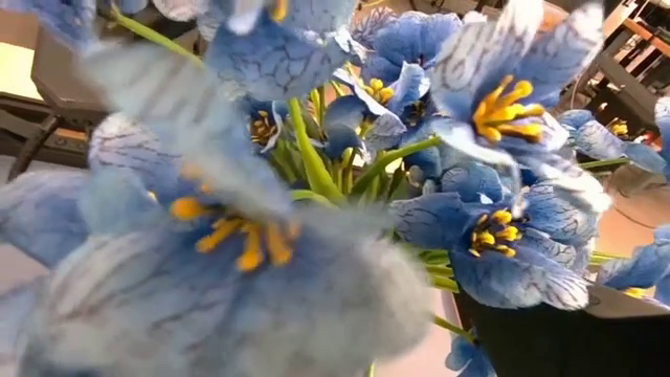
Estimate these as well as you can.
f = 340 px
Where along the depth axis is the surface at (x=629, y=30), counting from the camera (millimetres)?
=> 2884 mm
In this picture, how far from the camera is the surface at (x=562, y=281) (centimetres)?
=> 6.8 cm
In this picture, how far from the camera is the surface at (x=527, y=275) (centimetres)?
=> 7.3 cm
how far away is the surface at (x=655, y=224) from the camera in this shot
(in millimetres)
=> 2393 mm
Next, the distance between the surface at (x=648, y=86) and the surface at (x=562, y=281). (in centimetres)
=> 377.0 cm
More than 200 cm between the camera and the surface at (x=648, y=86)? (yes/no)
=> yes
